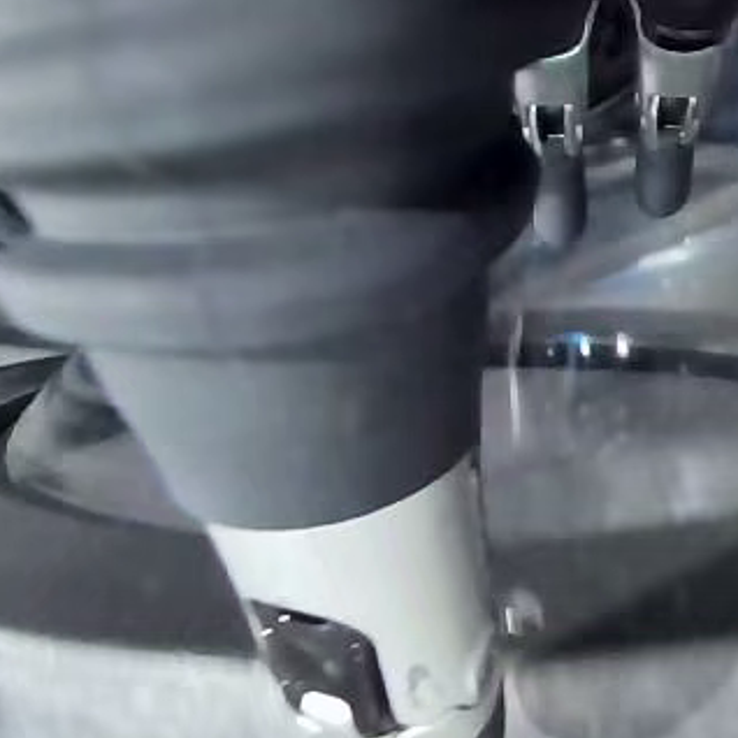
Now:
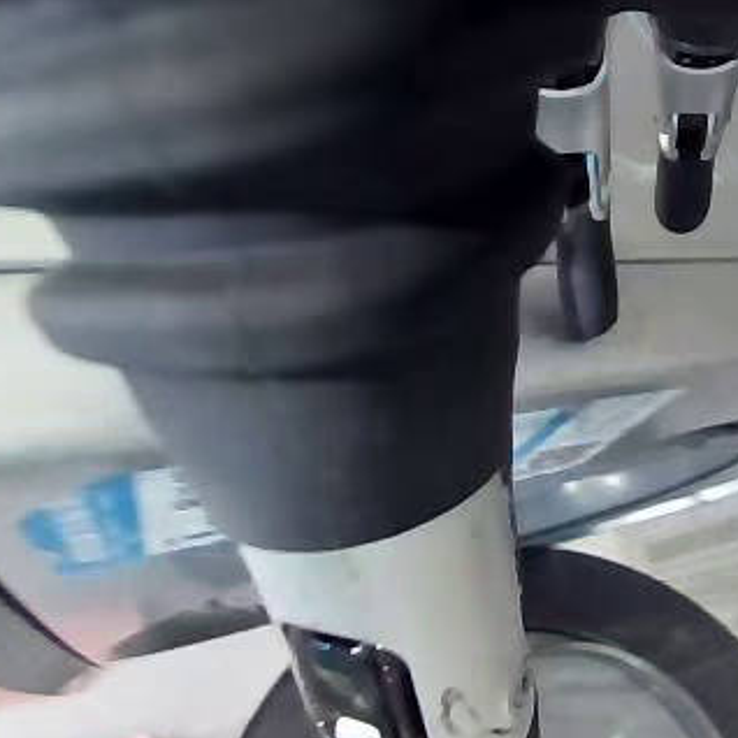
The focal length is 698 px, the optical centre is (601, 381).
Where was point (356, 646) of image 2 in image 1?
on the gripper
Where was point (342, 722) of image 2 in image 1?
on the gripper
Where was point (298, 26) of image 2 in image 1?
on the gripper
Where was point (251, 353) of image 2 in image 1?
on the gripper
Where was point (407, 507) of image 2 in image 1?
on the gripper
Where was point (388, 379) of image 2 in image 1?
on the gripper
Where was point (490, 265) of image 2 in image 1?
on the gripper
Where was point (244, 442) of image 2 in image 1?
on the gripper
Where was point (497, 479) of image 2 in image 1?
on the gripper
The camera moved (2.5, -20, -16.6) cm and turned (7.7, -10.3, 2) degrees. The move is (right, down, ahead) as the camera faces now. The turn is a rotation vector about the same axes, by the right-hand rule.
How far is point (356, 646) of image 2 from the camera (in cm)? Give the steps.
Same point in image 1: it moves with the camera, so can't triangulate
Estimated depth: about 6.9 cm
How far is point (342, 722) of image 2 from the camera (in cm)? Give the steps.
Same point in image 1: it moves with the camera, so can't triangulate
Estimated depth: about 7.4 cm
